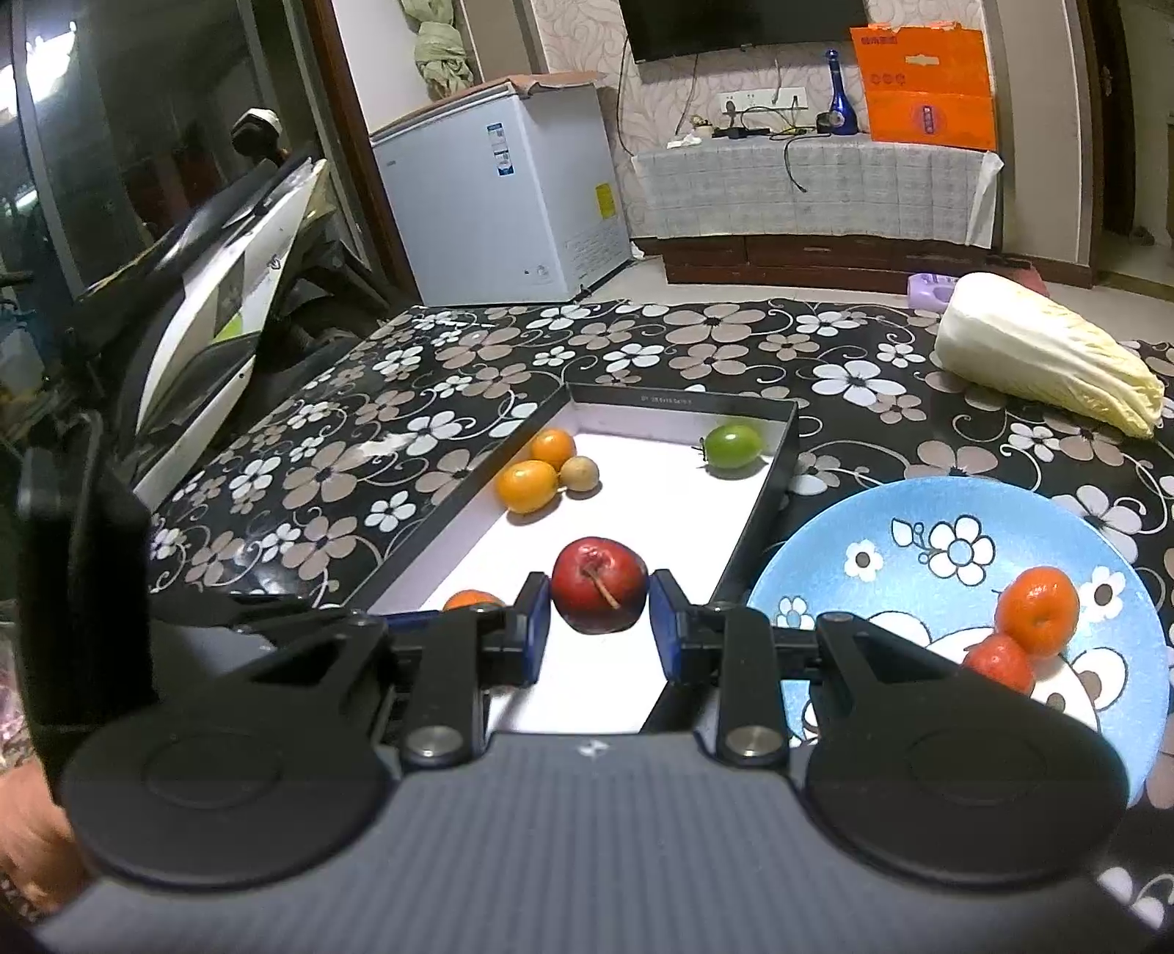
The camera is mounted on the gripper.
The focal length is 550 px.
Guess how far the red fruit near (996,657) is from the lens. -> 6 inches
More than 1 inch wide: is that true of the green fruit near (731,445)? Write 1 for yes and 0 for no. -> 1
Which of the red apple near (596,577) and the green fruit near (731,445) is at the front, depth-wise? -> The red apple
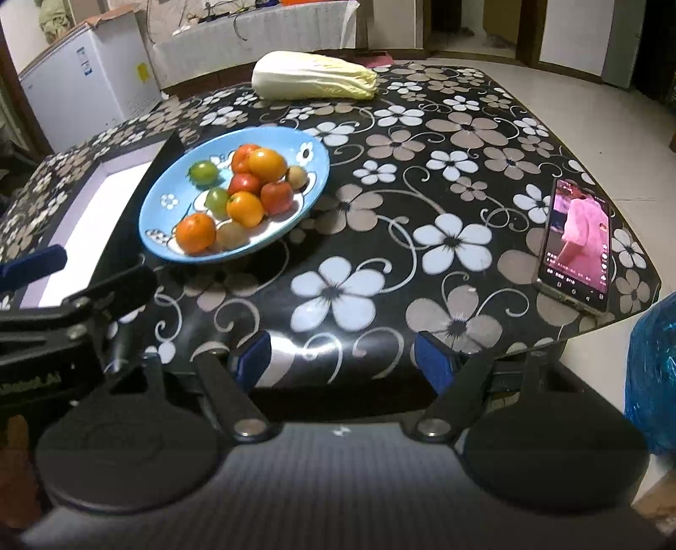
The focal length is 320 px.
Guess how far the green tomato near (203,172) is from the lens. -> 13 inches
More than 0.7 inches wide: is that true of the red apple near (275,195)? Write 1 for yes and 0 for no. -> 1
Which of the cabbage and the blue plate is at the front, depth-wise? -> The blue plate
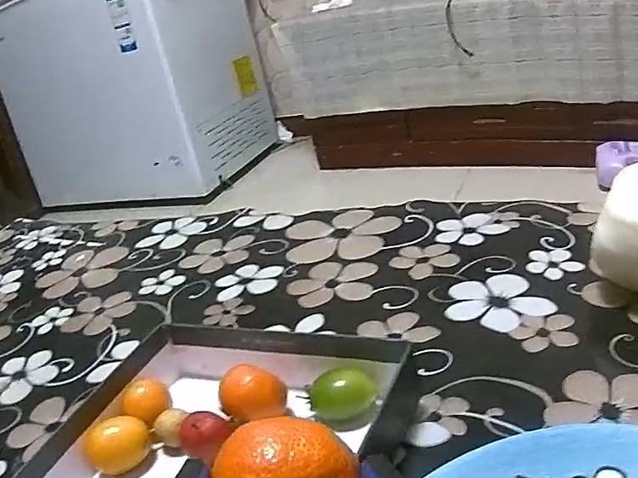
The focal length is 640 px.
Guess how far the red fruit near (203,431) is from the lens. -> 13 inches
